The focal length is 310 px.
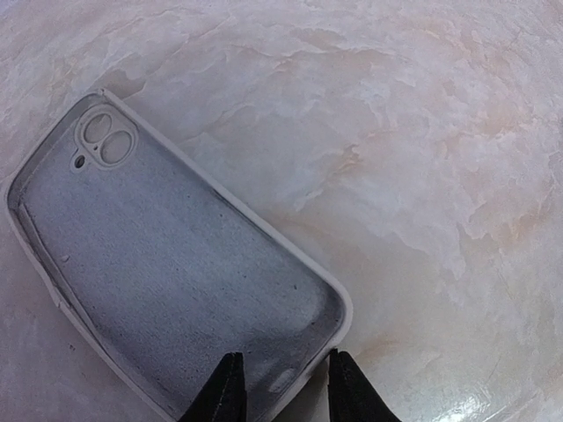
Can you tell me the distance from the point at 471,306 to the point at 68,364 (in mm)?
168

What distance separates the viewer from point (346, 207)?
11.7 cm

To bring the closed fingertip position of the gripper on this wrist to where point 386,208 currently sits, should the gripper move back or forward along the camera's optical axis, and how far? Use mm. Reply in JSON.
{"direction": "forward", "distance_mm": 23}

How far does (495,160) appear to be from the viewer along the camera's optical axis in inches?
4.93

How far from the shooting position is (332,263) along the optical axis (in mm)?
111

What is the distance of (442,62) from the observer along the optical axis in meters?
0.141

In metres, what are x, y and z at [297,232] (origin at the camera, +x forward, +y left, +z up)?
(0.114, -0.006, -0.008)

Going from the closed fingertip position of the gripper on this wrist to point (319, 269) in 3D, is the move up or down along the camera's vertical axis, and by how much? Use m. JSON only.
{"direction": "up", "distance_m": 0.030}

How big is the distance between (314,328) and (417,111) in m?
0.106

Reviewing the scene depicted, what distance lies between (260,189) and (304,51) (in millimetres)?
76

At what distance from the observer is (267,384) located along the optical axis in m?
0.097

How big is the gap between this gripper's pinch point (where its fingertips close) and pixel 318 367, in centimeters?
1.3

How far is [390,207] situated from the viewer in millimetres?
117

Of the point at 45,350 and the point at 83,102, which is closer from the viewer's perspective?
the point at 45,350

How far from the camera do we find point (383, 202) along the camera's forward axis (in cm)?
11.8

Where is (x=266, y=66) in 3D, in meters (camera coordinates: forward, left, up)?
(0.136, 0.008, 0.069)

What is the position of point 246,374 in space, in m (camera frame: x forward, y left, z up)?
(0.098, 0.013, -0.057)

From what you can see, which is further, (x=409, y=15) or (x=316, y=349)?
(x=409, y=15)

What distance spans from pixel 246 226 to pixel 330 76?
8.0 cm

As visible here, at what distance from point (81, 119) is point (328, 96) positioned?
12.0cm

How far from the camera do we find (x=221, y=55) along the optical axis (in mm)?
138

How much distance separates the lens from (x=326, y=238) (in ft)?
0.373

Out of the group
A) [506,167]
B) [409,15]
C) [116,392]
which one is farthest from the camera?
[409,15]

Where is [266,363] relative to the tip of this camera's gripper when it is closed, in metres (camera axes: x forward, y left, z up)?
(0.005, 0.007, -0.002)

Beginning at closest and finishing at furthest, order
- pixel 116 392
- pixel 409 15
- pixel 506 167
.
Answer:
pixel 116 392, pixel 506 167, pixel 409 15

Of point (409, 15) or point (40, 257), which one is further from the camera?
point (409, 15)

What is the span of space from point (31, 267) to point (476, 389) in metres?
0.200
